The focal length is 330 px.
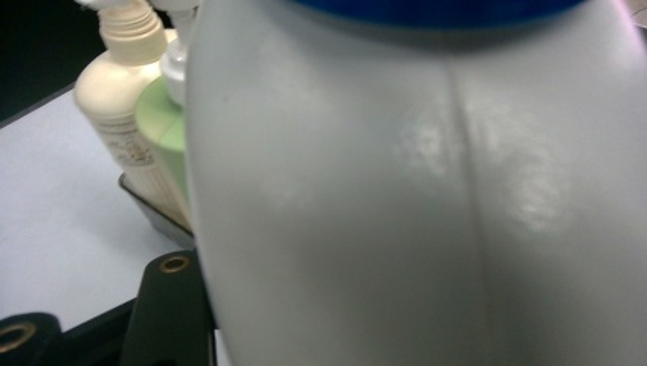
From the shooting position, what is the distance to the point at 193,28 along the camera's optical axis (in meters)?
0.159

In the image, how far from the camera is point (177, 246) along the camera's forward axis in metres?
0.335

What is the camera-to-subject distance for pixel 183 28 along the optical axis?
0.155 m

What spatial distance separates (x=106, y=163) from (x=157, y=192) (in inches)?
6.97

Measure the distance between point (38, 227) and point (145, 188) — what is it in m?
0.171

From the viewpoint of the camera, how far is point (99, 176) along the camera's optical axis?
14.95 inches

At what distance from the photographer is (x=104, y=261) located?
0.321m

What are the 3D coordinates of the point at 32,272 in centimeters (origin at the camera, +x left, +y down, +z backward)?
(27.4, 8.5, -31.2)

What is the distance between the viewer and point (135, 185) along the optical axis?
0.270m

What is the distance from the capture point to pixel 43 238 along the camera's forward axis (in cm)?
33.2

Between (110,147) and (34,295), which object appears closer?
(110,147)

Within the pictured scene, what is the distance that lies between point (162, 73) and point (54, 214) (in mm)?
286

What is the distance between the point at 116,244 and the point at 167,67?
0.242 meters

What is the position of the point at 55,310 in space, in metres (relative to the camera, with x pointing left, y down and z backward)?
(0.238, 0.114, -0.293)

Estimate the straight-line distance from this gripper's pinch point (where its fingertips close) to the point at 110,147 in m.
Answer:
0.197

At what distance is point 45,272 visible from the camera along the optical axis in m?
0.312

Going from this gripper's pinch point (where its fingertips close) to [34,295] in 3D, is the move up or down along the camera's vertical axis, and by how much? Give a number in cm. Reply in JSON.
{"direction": "down", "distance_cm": 9.6}

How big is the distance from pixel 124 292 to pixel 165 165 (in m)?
0.188

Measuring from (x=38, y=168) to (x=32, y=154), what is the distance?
0.087ft

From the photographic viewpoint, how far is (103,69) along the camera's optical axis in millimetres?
206

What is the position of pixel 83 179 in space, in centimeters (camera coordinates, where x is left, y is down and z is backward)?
(27.4, -0.4, -37.6)
